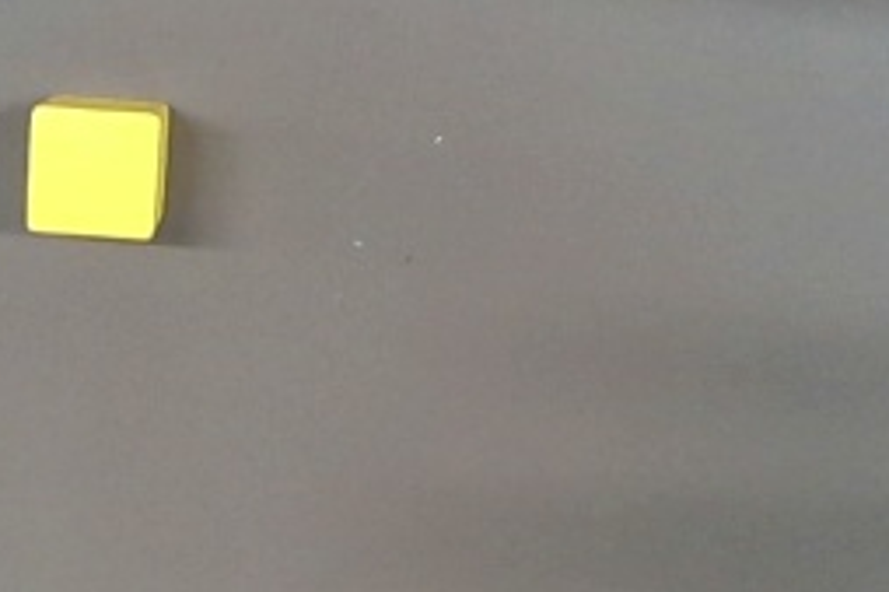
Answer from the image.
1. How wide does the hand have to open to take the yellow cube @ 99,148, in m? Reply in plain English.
The real-world width of the yellow cube @ 99,148 is close to 0.052 meters.
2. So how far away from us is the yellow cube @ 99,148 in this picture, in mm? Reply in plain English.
Relative to the camera, the yellow cube @ 99,148 sits at a depth of 519 millimeters.
